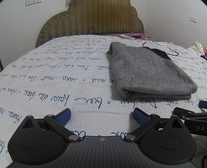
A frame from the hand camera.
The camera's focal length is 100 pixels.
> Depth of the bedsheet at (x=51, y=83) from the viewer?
8.2 in
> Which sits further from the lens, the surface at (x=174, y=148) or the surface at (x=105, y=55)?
the surface at (x=105, y=55)
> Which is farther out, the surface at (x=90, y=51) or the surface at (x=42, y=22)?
the surface at (x=42, y=22)
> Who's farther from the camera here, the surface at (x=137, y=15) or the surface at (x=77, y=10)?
the surface at (x=137, y=15)
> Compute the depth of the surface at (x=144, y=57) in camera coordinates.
10.3 in
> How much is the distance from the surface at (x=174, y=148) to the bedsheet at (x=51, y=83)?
9.4 in
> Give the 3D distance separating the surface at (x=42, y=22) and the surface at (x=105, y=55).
33.5 in
